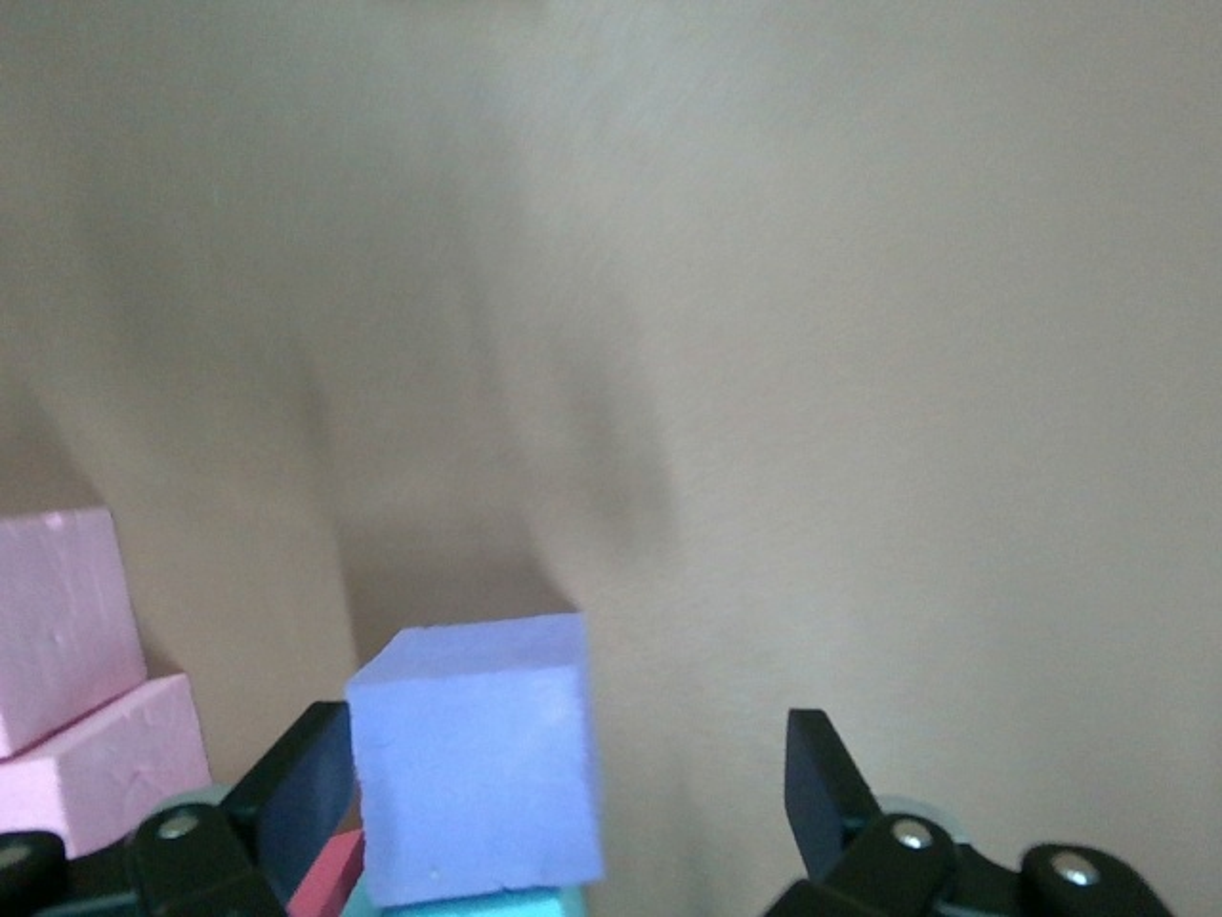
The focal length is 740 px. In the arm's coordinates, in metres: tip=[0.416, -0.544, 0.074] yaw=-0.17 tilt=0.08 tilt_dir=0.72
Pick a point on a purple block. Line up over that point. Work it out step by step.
Purple block: at (476, 757)
Going straight down, the gripper lands at: (570, 746)
Offset right in the image ≈ -0.020 m
Offset up in the image ≈ 0.002 m
Image right, in the arm's axes = (cos(yaw), sin(yaw)) = (cos(-0.17), sin(-0.17)) = (0.986, -0.169)
Image up, in the arm's axes = (-sin(yaw), cos(yaw)) = (0.169, 0.986)
Move = offset right * image right + offset up * image up = -0.020 * (0.986, -0.169) + 0.002 * (0.169, 0.986) = (-0.019, 0.005) m
Target = tip + move = (0.416, -0.544) + (-0.019, 0.005) = (0.397, -0.539) m
Distance to move = sqrt((-0.019)^2 + 0.005^2) = 0.01965 m
Lined up before moving (within 0.02 m)? 0.01965 < 0.02, so yes
